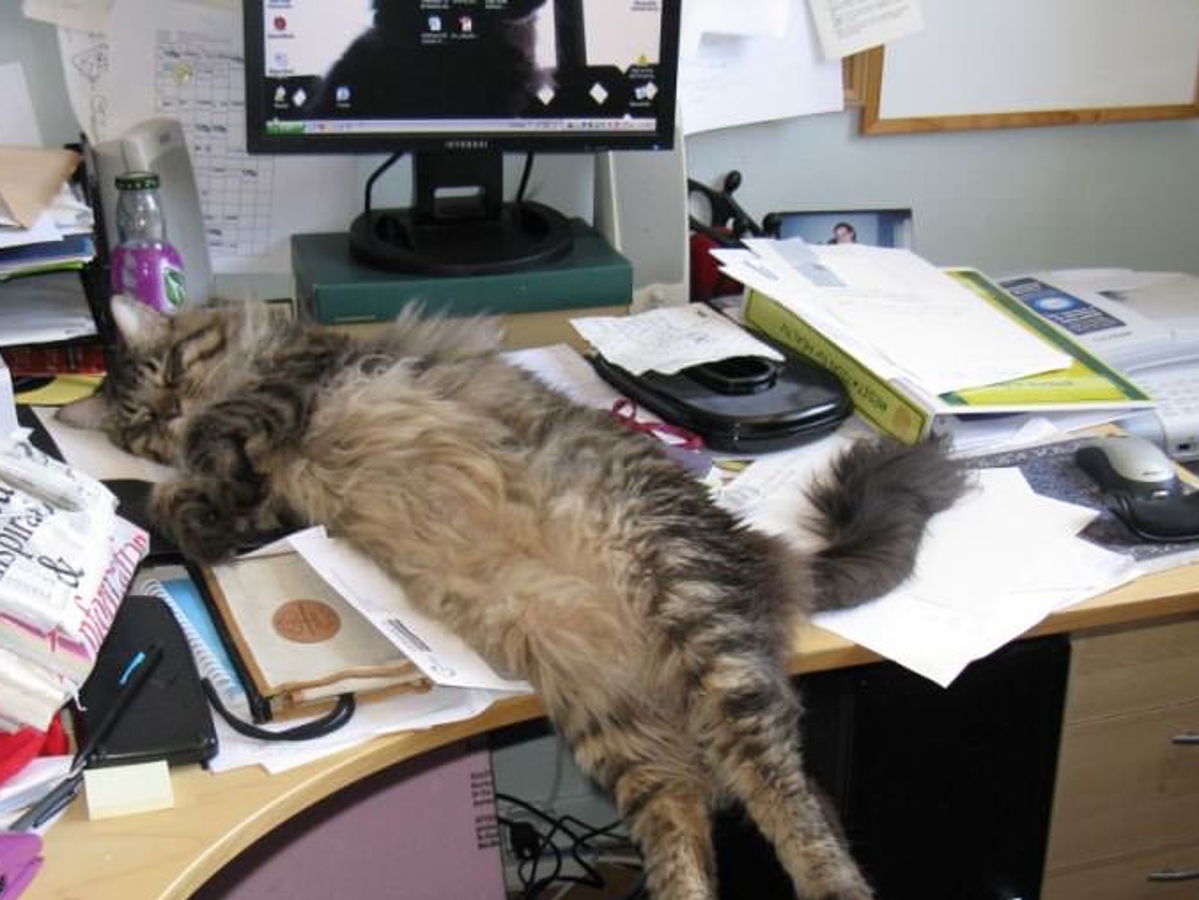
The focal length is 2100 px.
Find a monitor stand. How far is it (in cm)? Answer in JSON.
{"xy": [459, 222], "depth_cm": 184.8}
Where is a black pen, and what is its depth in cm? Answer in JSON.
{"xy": [92, 741], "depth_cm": 132.6}
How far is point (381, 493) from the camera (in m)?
1.566
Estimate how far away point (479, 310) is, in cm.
178.0
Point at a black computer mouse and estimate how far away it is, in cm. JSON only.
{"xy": [1129, 466], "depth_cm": 158.1}
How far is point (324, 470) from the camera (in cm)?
160.3
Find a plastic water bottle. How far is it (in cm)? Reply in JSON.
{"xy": [146, 247], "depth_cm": 173.4}
